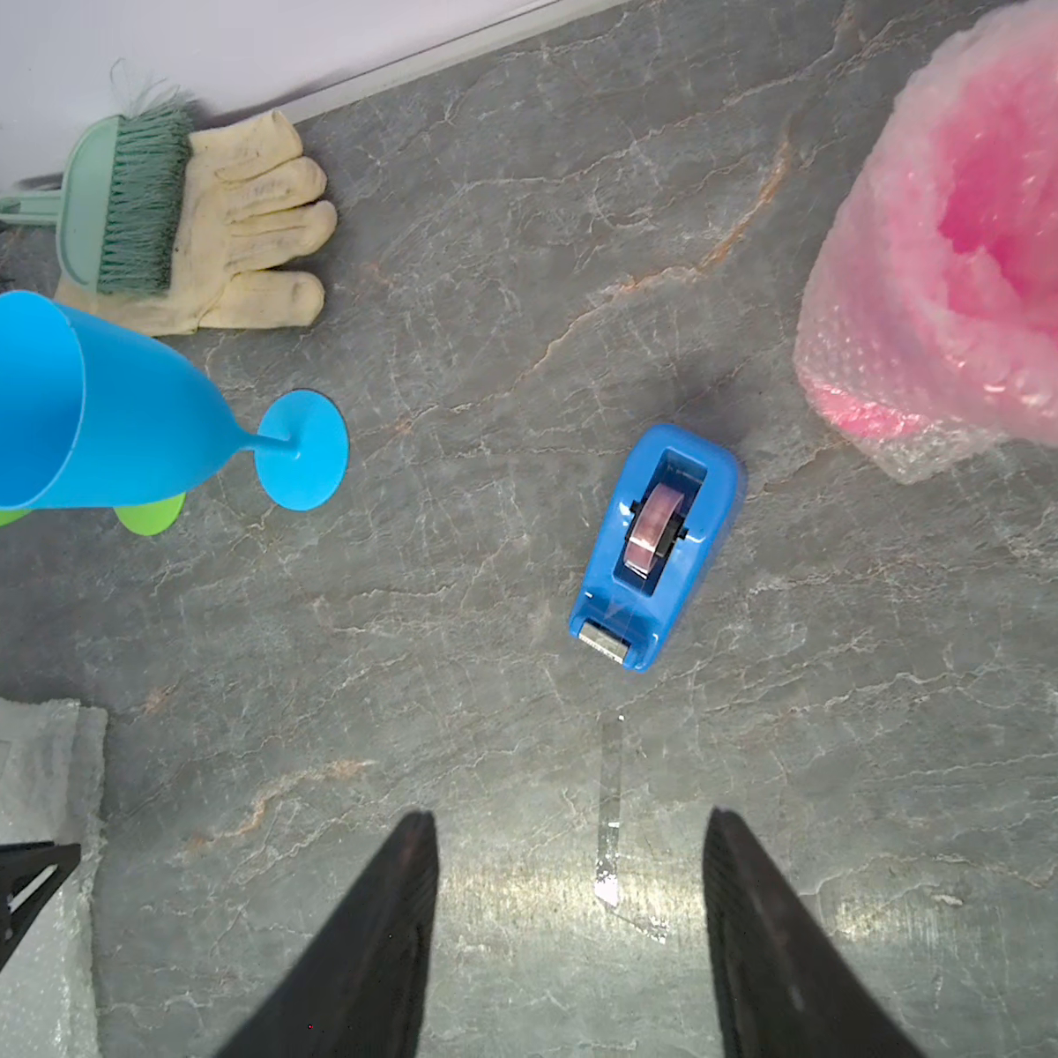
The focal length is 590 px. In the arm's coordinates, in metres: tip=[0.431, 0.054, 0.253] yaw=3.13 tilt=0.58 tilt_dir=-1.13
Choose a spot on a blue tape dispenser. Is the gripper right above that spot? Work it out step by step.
Blue tape dispenser: at (674, 504)
Going straight down, the gripper lands at: (687, 636)
Error right in the image ≈ -0.003 m
Error up in the image ≈ 0.065 m
Image right, in the arm's axes = (cos(yaw), sin(yaw)) = (cos(3.13), sin(3.13)) = (-1.000, 0.012)
Image up, in the arm's axes = (-sin(yaw), cos(yaw)) = (-0.012, -1.000)
Move = error right × image right + error up × image up = -0.003 × (-1.000, 0.012) + 0.065 × (-0.012, -1.000) = (0.002, -0.065) m
Target = tip + move = (0.431, 0.054) + (0.002, -0.065) = (0.433, -0.011) m
Length of the move = √(0.002² + (-0.065)²) = 0.065 m
Lined up (within 0.02 m)? 0.065 ≥ 0.02, so no
